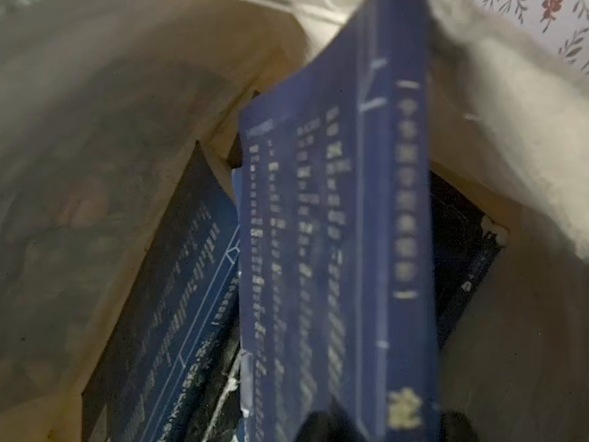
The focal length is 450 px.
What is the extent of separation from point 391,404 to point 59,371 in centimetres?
31.6

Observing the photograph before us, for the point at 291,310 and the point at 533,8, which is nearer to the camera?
the point at 291,310

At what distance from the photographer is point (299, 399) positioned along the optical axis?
0.11 metres

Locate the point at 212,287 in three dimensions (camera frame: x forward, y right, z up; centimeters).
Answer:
(21.8, -3.4, -2.7)

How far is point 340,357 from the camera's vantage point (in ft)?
0.30

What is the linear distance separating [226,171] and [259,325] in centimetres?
13.4

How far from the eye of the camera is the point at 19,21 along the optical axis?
107 mm

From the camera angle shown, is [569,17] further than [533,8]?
No

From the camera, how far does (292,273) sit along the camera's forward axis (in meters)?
0.12

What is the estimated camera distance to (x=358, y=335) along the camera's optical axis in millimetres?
85

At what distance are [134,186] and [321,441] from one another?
0.788 ft

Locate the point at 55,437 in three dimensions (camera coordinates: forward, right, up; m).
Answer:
(0.352, -0.154, -0.133)

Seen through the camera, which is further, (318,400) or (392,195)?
(318,400)

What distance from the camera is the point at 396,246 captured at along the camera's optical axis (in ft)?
0.26

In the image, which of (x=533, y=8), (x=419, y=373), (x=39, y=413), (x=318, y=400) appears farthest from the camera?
(x=39, y=413)

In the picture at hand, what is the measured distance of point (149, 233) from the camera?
0.33 m

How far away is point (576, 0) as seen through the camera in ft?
0.62

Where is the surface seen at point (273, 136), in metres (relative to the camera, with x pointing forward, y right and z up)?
(0.130, -0.005, 0.023)

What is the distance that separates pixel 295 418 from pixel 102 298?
248 mm

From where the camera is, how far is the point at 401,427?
0.246 ft

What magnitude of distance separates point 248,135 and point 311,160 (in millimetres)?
51

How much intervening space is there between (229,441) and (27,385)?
16.2 centimetres

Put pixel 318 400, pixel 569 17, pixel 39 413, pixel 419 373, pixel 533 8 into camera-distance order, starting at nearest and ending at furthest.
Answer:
pixel 419 373 < pixel 318 400 < pixel 569 17 < pixel 533 8 < pixel 39 413
